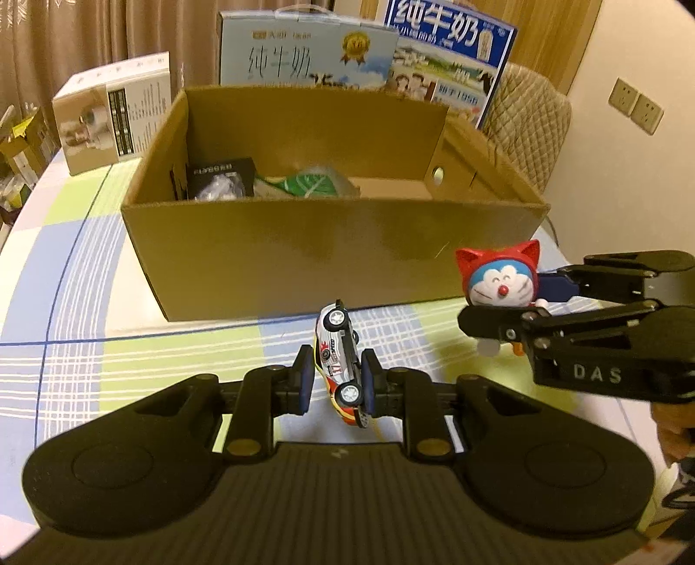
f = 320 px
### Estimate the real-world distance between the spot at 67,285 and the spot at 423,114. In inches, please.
Around 18.1 in.

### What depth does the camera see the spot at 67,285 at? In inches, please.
Around 9.7 in.

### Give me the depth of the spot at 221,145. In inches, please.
Around 13.5 in.

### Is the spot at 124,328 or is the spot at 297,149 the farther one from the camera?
The spot at 297,149.

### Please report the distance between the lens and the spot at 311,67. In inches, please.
Around 16.0 in.

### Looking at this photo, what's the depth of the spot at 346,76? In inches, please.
Around 17.3 in.

